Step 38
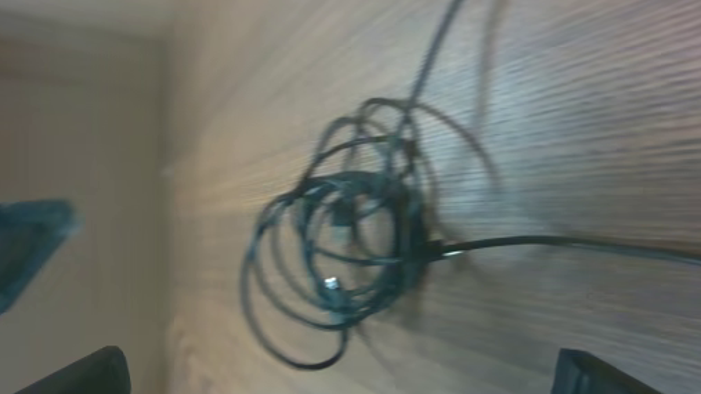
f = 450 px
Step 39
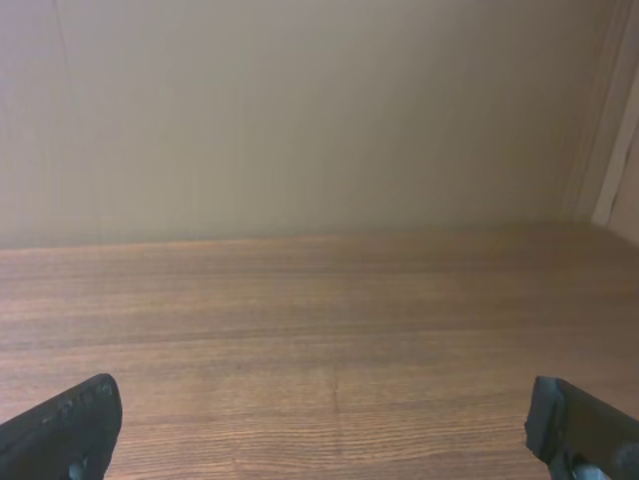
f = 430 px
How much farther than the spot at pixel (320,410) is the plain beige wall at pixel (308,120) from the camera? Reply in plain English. The distance from the camera to the plain beige wall at pixel (308,120) exceeds that to the spot at pixel (320,410) by 9.9 in.
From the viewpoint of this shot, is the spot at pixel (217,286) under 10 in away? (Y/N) N
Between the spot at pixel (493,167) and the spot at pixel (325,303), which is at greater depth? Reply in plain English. Between the spot at pixel (325,303) and the spot at pixel (493,167), the one that lies farther from the camera is the spot at pixel (493,167).
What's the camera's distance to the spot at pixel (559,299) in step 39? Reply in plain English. The spot at pixel (559,299) in step 39 has a depth from the camera of 19.0 in.
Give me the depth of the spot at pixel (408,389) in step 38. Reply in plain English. Measured from the camera, the spot at pixel (408,389) in step 38 is 10.1 in away.
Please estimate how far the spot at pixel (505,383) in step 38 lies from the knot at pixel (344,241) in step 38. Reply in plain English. The distance from the spot at pixel (505,383) in step 38 to the knot at pixel (344,241) in step 38 is 5.7 in.
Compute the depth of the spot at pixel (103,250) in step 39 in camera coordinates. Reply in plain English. Judging by eye, the spot at pixel (103,250) in step 39 is 23.5 in from the camera.
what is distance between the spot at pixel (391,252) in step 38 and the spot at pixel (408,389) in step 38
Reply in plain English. As the crow flies, the spot at pixel (391,252) in step 38 to the spot at pixel (408,389) in step 38 is 3.1 in.
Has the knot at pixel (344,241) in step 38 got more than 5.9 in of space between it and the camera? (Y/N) Y
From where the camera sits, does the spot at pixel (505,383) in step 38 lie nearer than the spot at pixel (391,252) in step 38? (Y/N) Y
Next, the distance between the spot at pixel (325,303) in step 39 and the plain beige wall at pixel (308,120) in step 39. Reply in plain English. Between the spot at pixel (325,303) in step 39 and the plain beige wall at pixel (308,120) in step 39, the distance is 10.2 in.
